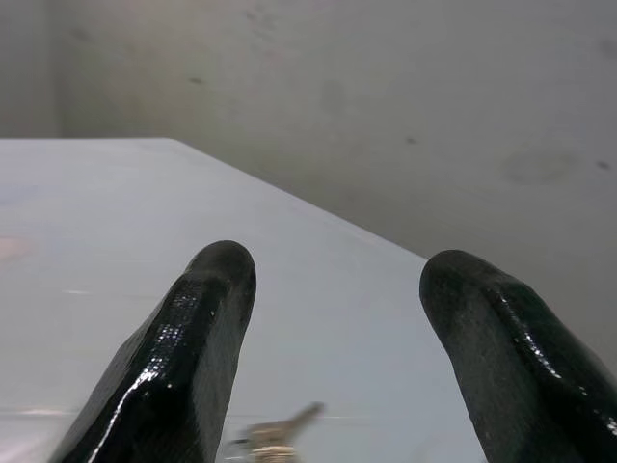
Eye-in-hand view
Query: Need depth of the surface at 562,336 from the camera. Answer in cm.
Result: About 6cm.
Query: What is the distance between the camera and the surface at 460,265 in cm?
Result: About 9cm.
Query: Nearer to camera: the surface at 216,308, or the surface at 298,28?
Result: The surface at 216,308.
